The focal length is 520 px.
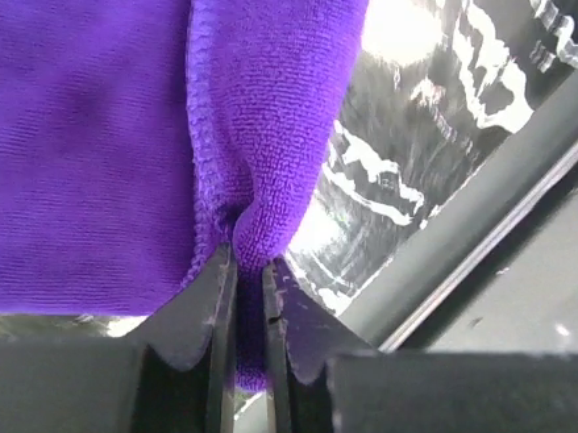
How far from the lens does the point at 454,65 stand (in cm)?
19.9

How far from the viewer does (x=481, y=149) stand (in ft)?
0.696

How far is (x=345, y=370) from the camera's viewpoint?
0.040 m

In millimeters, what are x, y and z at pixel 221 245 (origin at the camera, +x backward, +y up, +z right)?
(-139, -8, -18)

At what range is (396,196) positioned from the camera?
20.4cm

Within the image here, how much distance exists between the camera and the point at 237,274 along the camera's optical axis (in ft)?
0.422

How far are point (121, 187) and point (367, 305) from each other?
112 millimetres

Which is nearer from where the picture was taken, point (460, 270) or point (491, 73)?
point (491, 73)

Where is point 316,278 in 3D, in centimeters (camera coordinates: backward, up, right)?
(-20.1, -2.4, 1.0)

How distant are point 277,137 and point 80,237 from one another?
7.5 centimetres

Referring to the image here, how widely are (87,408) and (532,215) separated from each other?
0.233 meters

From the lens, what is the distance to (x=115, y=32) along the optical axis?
5.90 inches

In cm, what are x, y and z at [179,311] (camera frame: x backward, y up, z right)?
(-9.4, -1.7, -2.0)

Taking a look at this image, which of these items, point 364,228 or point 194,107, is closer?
point 194,107

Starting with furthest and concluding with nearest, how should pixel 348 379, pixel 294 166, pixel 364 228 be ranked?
pixel 364 228 > pixel 294 166 > pixel 348 379

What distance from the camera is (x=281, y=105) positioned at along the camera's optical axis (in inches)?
5.03

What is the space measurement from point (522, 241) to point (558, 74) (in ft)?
0.238

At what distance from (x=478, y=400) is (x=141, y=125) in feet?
0.469

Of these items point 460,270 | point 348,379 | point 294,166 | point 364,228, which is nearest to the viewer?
point 348,379

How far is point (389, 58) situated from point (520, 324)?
136mm

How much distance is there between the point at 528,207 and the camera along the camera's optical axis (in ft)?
0.772

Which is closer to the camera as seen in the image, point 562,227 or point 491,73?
point 491,73

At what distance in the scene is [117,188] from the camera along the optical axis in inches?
6.25
